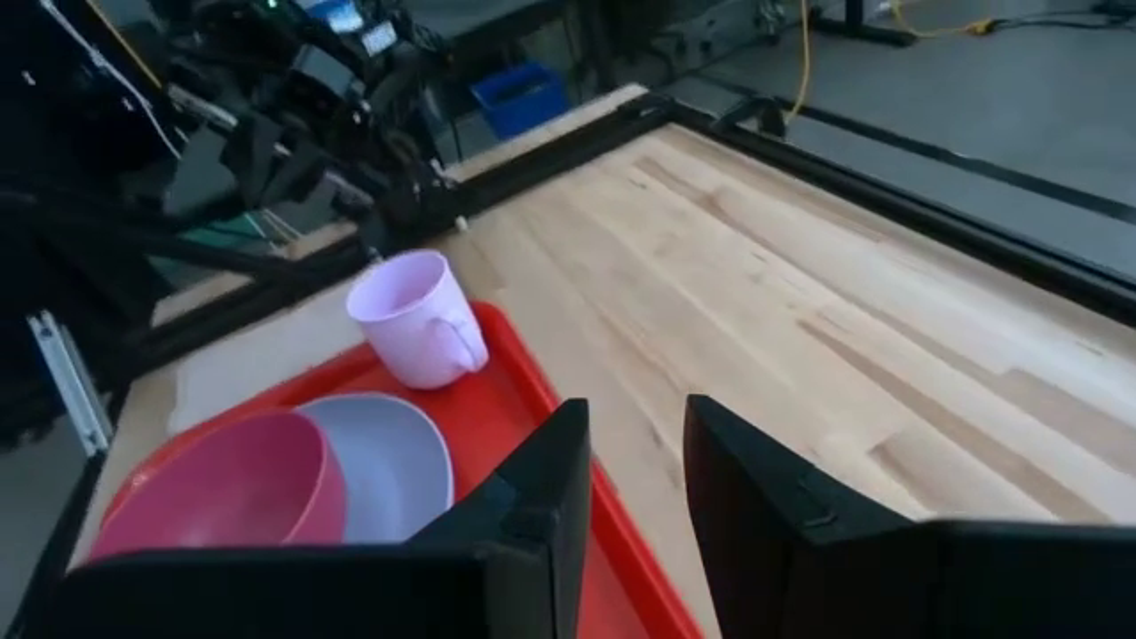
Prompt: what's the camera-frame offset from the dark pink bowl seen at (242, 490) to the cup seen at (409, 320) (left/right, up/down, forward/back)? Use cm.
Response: right 10.5cm, up 11.7cm and forward 3.6cm

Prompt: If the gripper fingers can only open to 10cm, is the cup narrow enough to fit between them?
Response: yes

